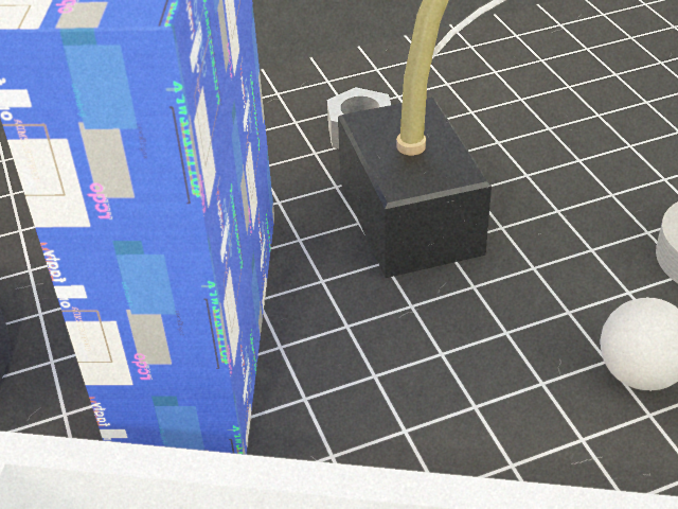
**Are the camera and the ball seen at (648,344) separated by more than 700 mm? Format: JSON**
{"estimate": false}

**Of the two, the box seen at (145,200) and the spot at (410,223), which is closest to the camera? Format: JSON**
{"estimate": "box seen at (145,200)"}

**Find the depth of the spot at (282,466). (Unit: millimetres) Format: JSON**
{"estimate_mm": 358}

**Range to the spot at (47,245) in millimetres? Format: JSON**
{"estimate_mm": 362}

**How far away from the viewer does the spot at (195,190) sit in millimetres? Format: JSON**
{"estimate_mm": 342}

